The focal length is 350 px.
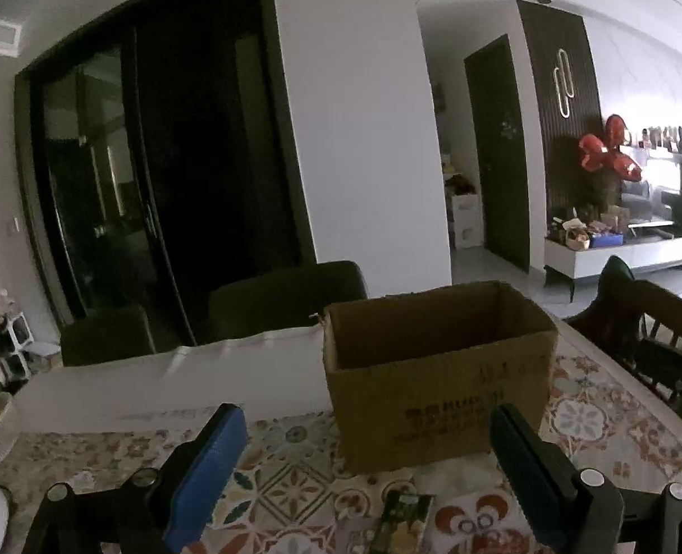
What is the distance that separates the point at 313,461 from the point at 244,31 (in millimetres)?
1730

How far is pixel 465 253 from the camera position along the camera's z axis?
3.40 m

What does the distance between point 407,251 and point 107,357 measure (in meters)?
1.23

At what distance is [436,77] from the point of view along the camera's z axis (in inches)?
140.29

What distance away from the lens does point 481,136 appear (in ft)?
10.11

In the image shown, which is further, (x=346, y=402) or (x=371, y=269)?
(x=371, y=269)

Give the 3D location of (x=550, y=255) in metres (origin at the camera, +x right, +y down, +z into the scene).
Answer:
(1.538, -0.194, 2.220)

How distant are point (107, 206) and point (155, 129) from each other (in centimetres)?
45.5

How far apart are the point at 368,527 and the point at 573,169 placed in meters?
2.76

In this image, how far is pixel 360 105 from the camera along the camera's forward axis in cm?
129.8

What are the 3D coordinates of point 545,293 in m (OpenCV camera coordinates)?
(1.505, 0.094, 2.235)

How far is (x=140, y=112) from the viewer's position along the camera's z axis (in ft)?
4.33

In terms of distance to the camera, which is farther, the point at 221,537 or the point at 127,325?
the point at 127,325

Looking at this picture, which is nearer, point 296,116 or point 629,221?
point 296,116

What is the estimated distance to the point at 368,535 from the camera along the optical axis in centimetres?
26.2

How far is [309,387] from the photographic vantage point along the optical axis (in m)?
0.52

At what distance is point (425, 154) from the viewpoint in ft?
4.52

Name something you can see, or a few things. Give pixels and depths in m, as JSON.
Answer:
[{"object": "open brown cardboard box", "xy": [439, 381], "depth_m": 0.292}, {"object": "green snack packet", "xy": [400, 530], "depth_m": 0.252}]
